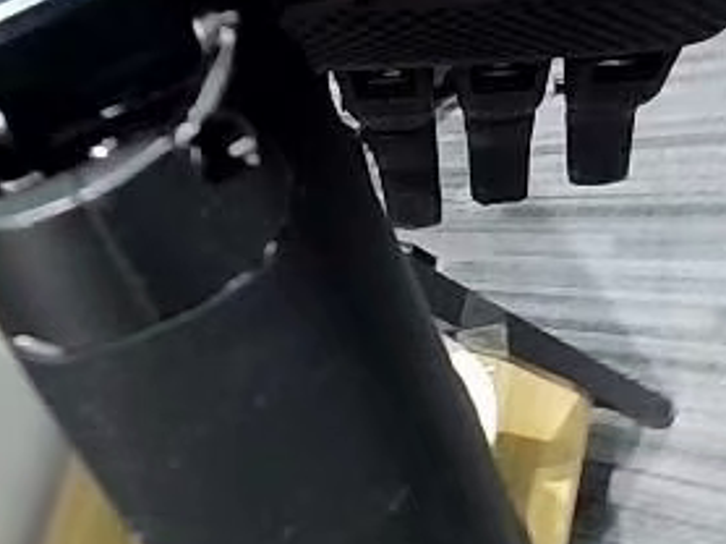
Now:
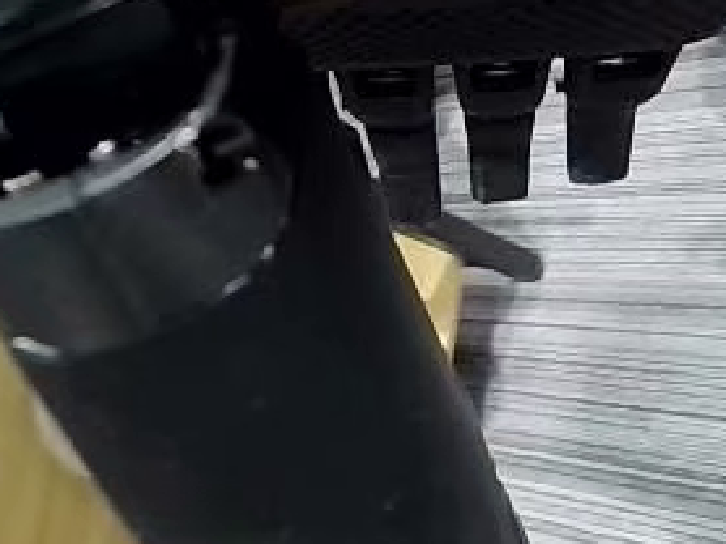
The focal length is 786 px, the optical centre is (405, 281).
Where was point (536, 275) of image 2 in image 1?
[665, 422]
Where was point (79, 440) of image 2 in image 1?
on the gripper
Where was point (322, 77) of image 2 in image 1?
on the gripper
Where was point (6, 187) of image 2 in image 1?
on the gripper
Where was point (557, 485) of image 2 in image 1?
out of view
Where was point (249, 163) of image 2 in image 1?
on the gripper
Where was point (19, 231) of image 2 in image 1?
on the gripper
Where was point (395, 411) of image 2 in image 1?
on the gripper
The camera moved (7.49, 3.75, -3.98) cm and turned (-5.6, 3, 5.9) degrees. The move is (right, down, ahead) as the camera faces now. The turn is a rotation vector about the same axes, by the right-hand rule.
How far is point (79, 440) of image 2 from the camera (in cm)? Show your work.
Same point in image 1: it moves with the camera, so can't triangulate
Depth by eye ≈ 6.6 cm
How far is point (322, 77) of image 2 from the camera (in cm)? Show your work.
Same point in image 1: it moves with the camera, so can't triangulate
Depth by eye ≈ 6.9 cm
